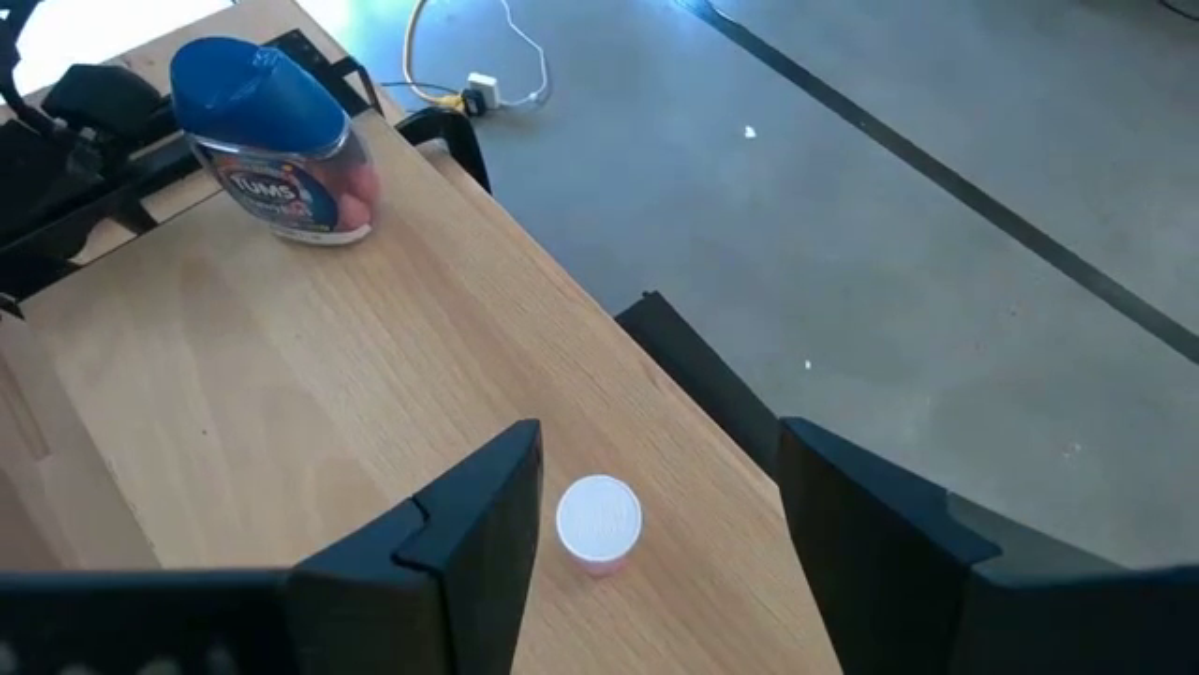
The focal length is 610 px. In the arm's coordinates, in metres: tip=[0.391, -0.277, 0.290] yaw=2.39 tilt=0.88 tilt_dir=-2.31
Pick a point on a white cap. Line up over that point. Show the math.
White cap: at (600, 520)
Spot straight below the gripper: (642, 574)
Gap right in the picture ≈ -0.015 m
Gap up in the picture ≈ 0.006 m
Picture right, in the arm's axes = (cos(yaw), sin(yaw)) = (cos(2.39), sin(2.39)) = (-0.731, 0.683)
Picture up, in the arm's axes = (-sin(yaw), cos(yaw)) = (-0.683, -0.731)
Move = gap right × picture right + gap up × picture up = -0.015 × (-0.731, 0.683) + 0.006 × (-0.683, -0.731) = (0.007, -0.015) m
Goal = tip + move = (0.391, -0.277) + (0.007, -0.015) = (0.398, -0.292) m
Distance to move = √(0.007² + (-0.015)²) = 0.017 m
Lined up to begin with (within 0.02 m)? 0.017 < 0.02, so yes
